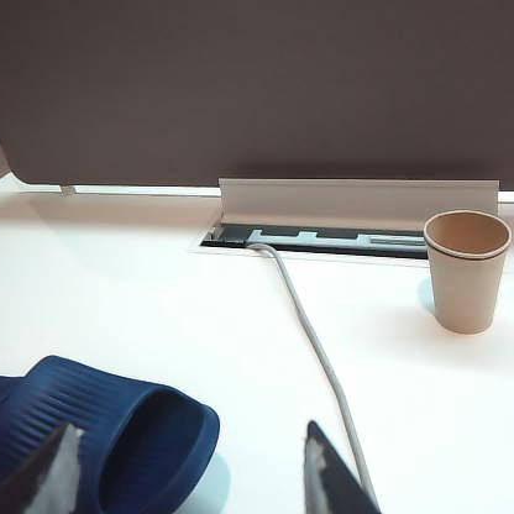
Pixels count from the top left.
alignment move for the slipper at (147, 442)? I need it in meters.
Answer:
left 0.064 metres / down 0.265 metres
How far must the end effector move forward until its tips are level with the slipper? I need it in meters.
Answer:
0.193 metres
